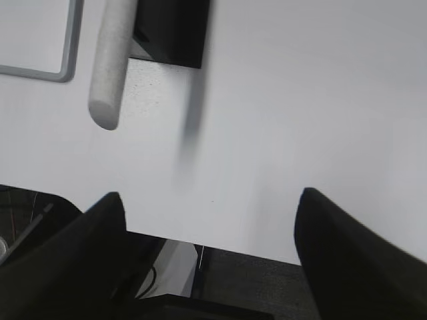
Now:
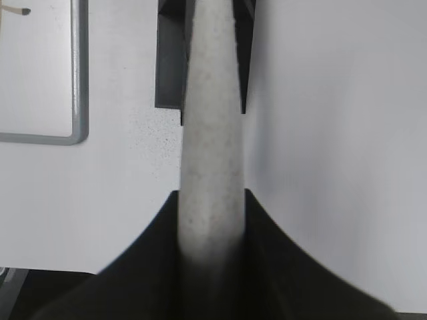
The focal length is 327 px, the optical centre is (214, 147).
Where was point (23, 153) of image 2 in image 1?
[21, 85]
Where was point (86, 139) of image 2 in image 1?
[72, 79]
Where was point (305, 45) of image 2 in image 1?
[254, 15]
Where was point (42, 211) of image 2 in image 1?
[27, 136]
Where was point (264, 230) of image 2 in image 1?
on the gripper
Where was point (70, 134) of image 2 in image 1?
[59, 71]
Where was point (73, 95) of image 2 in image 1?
[66, 41]
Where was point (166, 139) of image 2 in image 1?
[135, 85]
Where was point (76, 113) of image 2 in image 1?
[66, 54]
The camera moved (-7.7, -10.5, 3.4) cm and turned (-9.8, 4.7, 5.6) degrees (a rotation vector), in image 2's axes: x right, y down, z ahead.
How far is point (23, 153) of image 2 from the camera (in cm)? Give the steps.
In image 1: (21, 85)
Lens distortion: small
Corrected for the turn = (21, 85) rotated by (9.8, -4.7, -5.6) degrees = (-36, 42)
Disparity in y = 42 - 153 = -111 px
Pixels from centre = 42 - 147 = -105 px
Depth = (focal length · move down - pixels from centre · move ahead) / disparity = (327 · (-10.5) - (-105) · 3.4) / (-111) = (-3433.5 - (-357)) / (-111) = -3076.5 / (-111) = 27.7 cm
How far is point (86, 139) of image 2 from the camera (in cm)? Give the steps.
In image 1: (72, 79)
Lens distortion: small
Corrected for the turn = (72, 79) rotated by (9.8, -4.7, -5.6) degrees = (21, 31)
Disparity in y = 31 - 139 = -108 px
Pixels from centre = 31 - 147 = -116 px
Depth = (focal length · move down - pixels from centre · move ahead) / disparity = (327 · (-10.5) - (-116) · 3.4) / (-108) = (-3433.5 - (-394.4)) / (-108) = -3039.1 / (-108) = 28.1 cm
